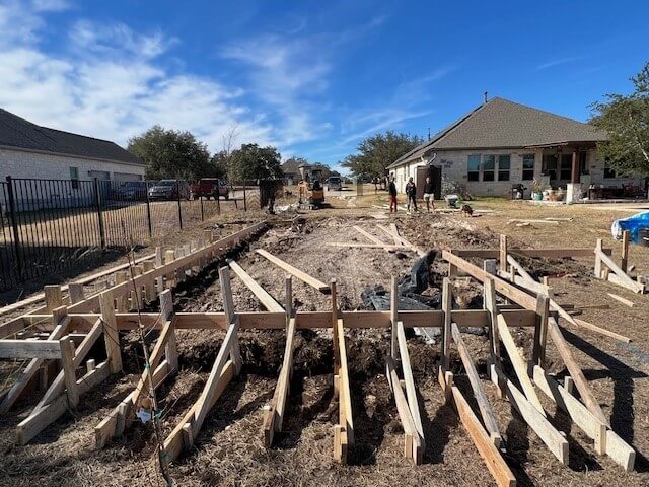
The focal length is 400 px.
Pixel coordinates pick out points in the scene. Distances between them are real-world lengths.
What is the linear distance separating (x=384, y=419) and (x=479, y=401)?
75 cm

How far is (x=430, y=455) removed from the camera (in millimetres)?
2852

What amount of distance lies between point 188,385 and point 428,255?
494cm

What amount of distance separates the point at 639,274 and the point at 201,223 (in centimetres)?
1385

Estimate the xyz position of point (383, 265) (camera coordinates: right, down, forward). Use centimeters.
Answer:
(120, 44, 821)

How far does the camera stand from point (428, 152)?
2756 cm

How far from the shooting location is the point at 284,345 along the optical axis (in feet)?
14.2

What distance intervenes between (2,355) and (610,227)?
1622cm

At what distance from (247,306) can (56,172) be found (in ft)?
89.0

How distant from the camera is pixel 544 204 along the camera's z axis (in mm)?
23078

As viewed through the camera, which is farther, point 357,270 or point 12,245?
point 12,245

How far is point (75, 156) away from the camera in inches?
1114

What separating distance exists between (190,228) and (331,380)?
1238 centimetres

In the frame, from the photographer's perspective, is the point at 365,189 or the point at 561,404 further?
the point at 365,189

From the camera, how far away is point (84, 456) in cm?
281

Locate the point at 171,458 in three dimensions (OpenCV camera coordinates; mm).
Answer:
(-1014, 1425, 2691)

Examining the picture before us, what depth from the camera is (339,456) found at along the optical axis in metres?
2.74

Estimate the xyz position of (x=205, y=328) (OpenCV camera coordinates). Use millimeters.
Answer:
(-1157, 822, 3934)

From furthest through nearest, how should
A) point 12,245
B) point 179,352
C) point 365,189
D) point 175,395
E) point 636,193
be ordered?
point 365,189 → point 636,193 → point 12,245 → point 179,352 → point 175,395

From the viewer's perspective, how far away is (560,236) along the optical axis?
12406 mm

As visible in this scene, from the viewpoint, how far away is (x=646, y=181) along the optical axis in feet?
84.7

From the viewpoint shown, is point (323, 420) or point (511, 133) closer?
point (323, 420)

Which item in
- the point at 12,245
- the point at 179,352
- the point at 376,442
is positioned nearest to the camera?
the point at 376,442
